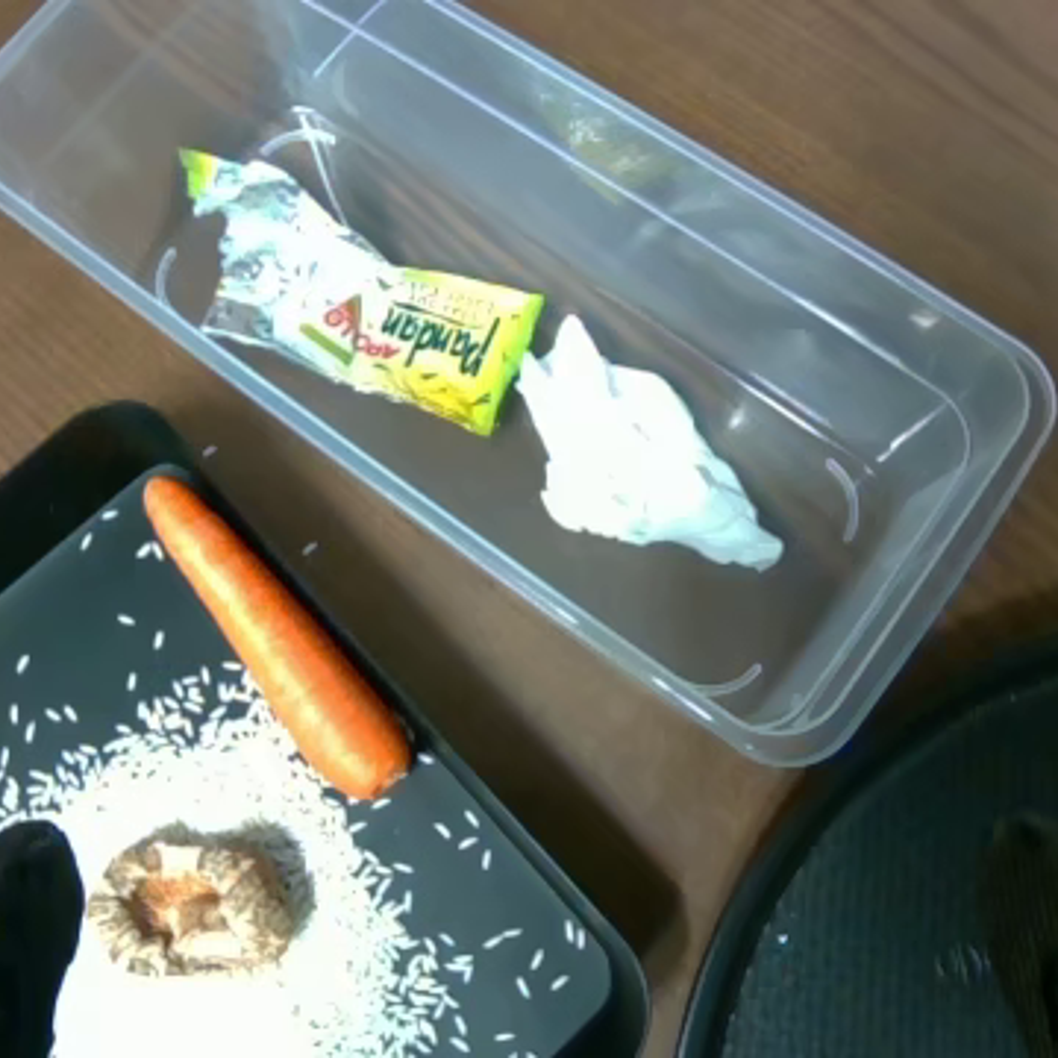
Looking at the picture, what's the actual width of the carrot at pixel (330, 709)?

2.6 centimetres wide.

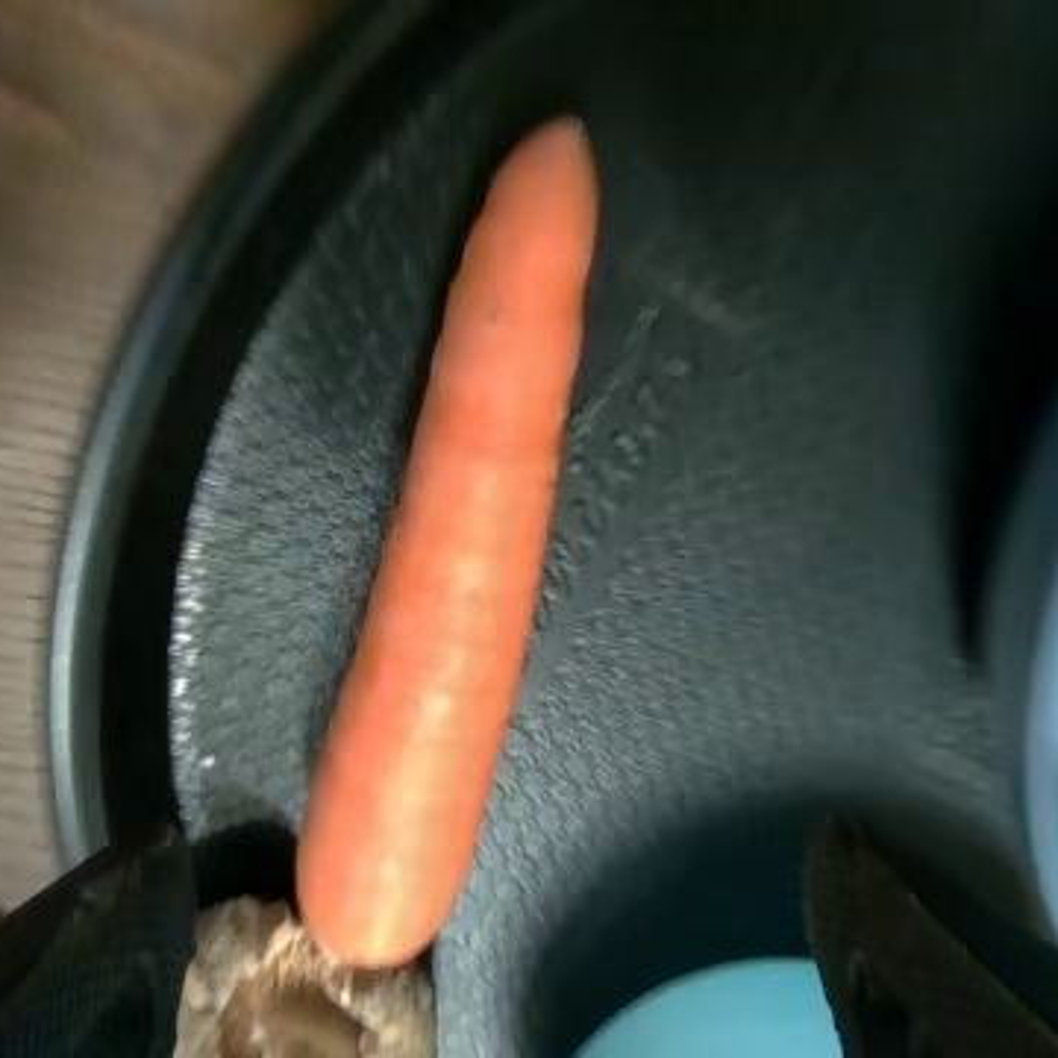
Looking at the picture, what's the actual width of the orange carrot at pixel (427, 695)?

2.4 centimetres wide.

